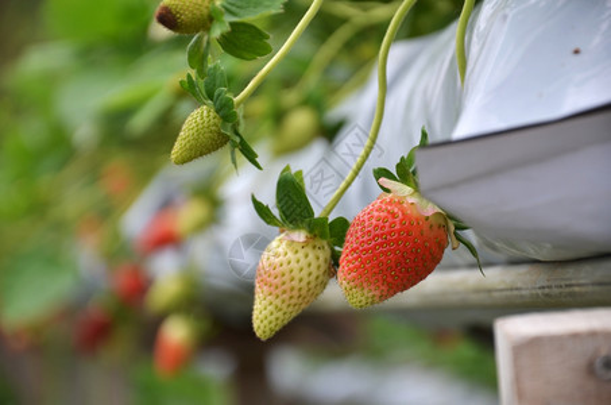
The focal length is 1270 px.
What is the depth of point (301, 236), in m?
0.395
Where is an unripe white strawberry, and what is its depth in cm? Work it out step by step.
Pixel: (289, 280)
Edges: (256, 335), (313, 236)
Apparent size = √((313 − 256)² + (335 − 236)²) = 114 px
True size ≈ 3.5 cm
Distance from the camera = focal length × true size / apparent size = 1270 × 3.5 / 114 = 39.0 cm
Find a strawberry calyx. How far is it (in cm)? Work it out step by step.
Pixel: (420, 201)
Edges: (397, 164), (483, 273)
Apparent size = √((483 − 397)² + (273 − 164)²) = 139 px
True size ≈ 4.1 cm
Distance from the camera = focal length × true size / apparent size = 1270 × 4.1 / 139 = 37.5 cm
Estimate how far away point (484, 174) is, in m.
0.326
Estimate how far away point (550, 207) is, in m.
0.335
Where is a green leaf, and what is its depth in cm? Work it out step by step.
Pixel: (293, 200)
Edges: (283, 172), (301, 224)
Apparent size = √((301 − 283)² + (224 − 172)²) = 55 px
True size ≈ 1.7 cm
Distance from the camera = focal length × true size / apparent size = 1270 × 1.7 / 55 = 39.3 cm
